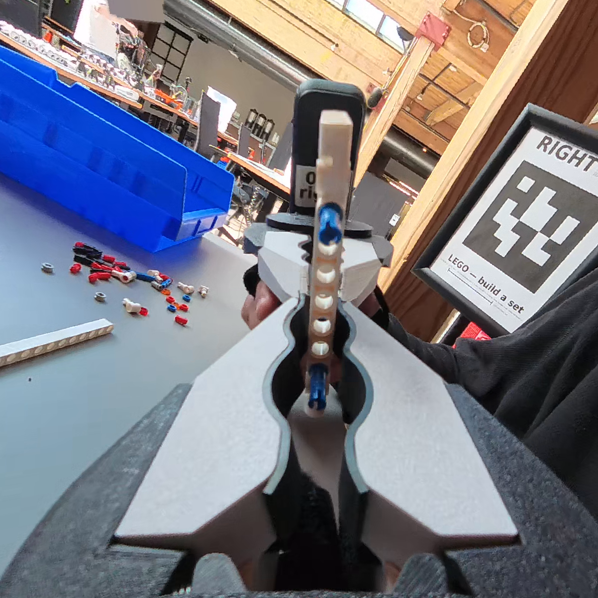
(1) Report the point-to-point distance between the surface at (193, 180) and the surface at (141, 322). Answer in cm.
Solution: About 36.9 centimeters.
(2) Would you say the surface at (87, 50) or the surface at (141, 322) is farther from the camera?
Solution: The surface at (87, 50).
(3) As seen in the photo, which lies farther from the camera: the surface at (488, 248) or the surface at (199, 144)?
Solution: The surface at (199, 144).
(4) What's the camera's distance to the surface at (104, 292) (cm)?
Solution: About 33.8 centimeters.
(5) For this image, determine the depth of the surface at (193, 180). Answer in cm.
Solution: About 63.9 centimeters.
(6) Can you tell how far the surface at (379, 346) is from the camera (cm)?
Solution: About 10.8 centimeters.
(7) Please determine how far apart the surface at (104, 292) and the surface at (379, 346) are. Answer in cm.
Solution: About 29.1 centimeters.
